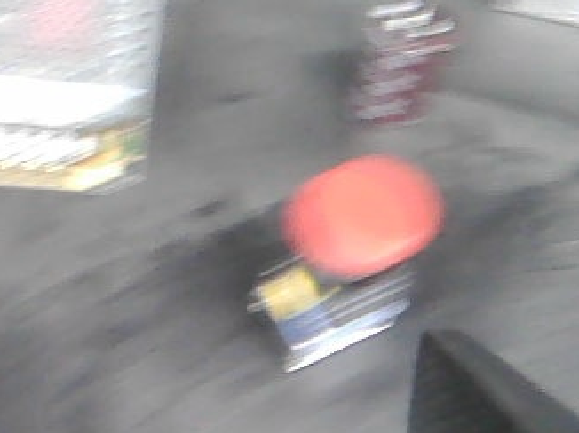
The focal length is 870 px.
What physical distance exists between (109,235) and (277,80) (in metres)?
0.116

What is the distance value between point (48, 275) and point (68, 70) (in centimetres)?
8.4

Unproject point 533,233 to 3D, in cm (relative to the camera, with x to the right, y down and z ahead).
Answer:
(10.0, 0.7, 38.4)

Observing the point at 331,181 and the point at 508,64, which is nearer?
the point at 331,181

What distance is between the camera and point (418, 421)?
11.3 cm

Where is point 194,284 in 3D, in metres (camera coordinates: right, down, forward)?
(-0.037, 0.027, 0.346)

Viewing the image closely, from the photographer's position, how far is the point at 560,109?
42.7 centimetres

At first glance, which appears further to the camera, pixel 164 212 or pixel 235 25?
pixel 235 25

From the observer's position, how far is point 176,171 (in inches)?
14.78

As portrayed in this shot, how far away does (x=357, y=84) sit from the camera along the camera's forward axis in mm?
418

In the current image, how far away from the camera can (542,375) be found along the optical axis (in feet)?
1.141

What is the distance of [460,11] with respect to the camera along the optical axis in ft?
1.497

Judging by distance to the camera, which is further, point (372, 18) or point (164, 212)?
point (372, 18)

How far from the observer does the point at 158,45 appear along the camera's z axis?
1.365ft

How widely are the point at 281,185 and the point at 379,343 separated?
0.079 metres

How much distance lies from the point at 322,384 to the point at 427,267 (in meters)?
0.070

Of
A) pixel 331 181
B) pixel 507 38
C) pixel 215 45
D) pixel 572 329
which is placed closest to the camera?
pixel 331 181

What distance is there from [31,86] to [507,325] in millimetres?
209

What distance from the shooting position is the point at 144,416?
0.314 metres

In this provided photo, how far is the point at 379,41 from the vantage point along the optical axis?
37.6cm

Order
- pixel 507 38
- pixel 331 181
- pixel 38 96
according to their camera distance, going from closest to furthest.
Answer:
pixel 331 181
pixel 38 96
pixel 507 38

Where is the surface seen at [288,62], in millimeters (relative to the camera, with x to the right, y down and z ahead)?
(0, -73, 420)

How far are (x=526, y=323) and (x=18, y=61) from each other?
22.6 centimetres
